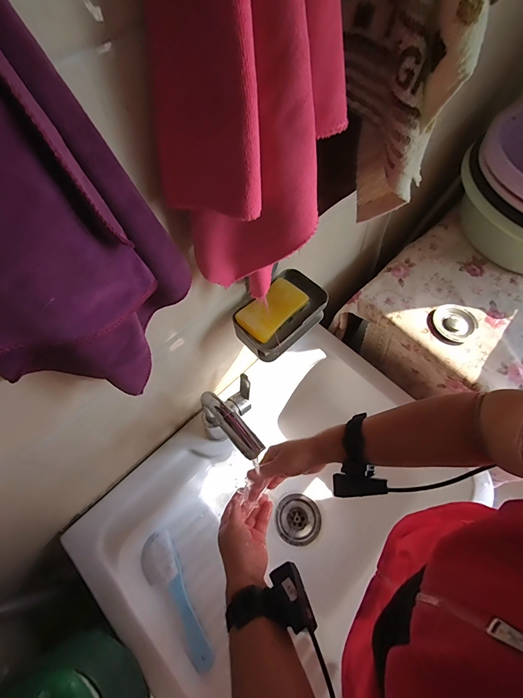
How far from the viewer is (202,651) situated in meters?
0.558

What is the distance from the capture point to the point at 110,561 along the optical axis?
0.560 meters

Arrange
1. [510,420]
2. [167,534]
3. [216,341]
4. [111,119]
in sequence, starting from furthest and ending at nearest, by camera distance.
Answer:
1. [167,534]
2. [216,341]
3. [510,420]
4. [111,119]

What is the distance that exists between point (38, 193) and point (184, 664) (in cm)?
68.0

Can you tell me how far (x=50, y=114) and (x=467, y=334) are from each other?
686 mm

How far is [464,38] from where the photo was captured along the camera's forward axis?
229mm

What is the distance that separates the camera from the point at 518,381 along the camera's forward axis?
0.588 meters

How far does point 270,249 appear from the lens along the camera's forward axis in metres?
0.309

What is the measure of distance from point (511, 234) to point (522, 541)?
0.576 metres

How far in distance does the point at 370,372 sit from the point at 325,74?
0.558 m

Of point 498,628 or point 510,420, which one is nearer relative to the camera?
point 498,628

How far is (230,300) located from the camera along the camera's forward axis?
0.485 metres

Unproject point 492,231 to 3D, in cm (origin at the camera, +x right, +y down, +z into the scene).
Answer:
(43.8, -22.3, 62.4)

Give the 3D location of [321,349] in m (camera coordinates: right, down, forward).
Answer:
(0.132, 0.002, 0.728)

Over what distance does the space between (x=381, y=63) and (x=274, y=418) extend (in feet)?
2.213

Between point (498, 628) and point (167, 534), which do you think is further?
point (167, 534)

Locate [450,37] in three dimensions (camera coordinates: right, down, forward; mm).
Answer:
(133, -219, 233)

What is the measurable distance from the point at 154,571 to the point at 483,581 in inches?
23.64

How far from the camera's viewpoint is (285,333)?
0.474 metres

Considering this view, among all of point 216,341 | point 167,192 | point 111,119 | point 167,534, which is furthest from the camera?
point 167,534

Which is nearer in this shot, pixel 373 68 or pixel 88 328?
pixel 88 328

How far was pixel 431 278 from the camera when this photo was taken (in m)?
0.677

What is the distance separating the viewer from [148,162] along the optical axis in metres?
0.253
